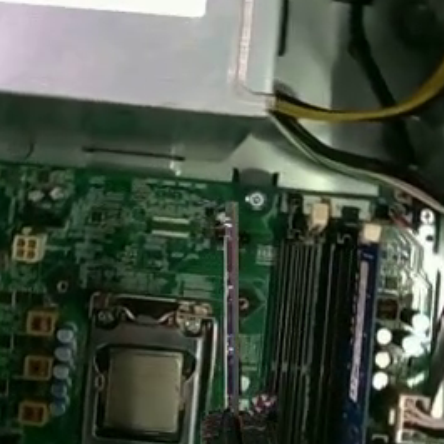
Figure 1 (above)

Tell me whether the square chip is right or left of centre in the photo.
left
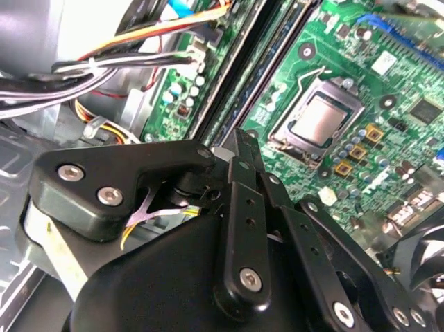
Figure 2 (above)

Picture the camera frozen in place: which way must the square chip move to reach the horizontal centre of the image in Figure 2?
left
